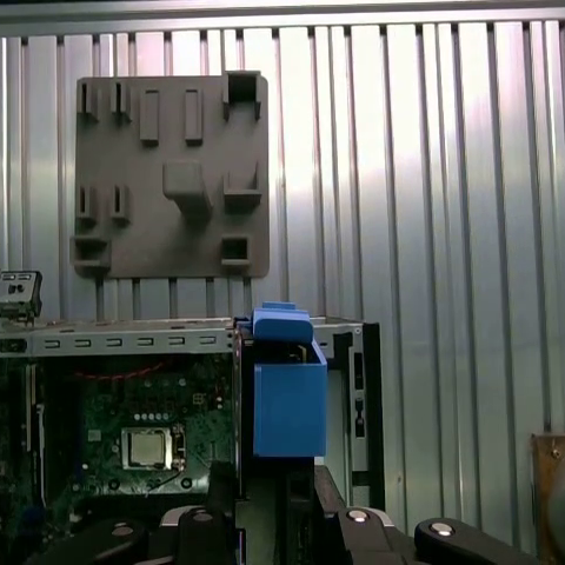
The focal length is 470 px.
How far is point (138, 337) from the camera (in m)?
0.326
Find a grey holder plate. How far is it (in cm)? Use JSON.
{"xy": [177, 173], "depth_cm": 35.8}
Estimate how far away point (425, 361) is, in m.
0.498
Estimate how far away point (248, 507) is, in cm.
13.0
